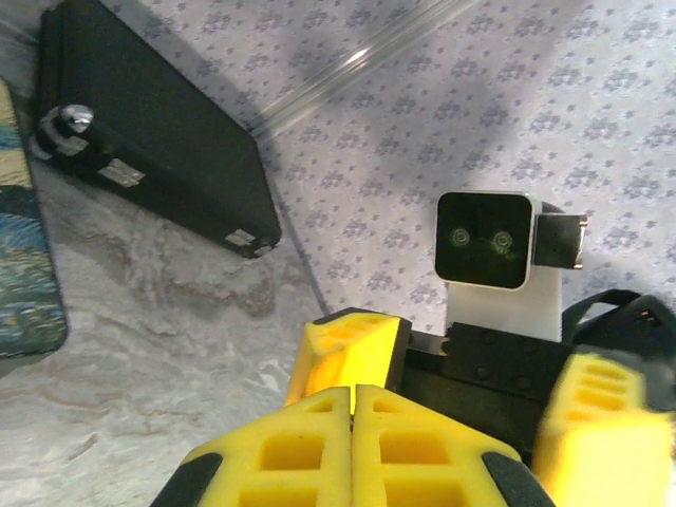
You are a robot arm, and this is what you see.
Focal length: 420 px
Q1. What depth would a depth sensor at the camera report for the surface at (276, 379)? Tell me briefly.
A1. Maybe 504 mm.

Q2. Work out how far the surface at (329, 355) is from the camera's viewpoint. Answer in a sentence.
A2. The camera is 127 mm from the surface at (329, 355).

Q3. I'm trying to tell which is farther from the camera, the surface at (539, 424) or the surface at (186, 298). Tell me briefly.
A3. Looks like the surface at (186, 298).

Q4. Which of these two is further from the camera: the surface at (514, 406), the surface at (599, 438)? Answer in a sentence.
A4. The surface at (514, 406) is farther.

Q5. I'd like the distance from the camera to the surface at (389, 96). Tell me briefly.
A5. Roughly 828 mm from the viewpoint.

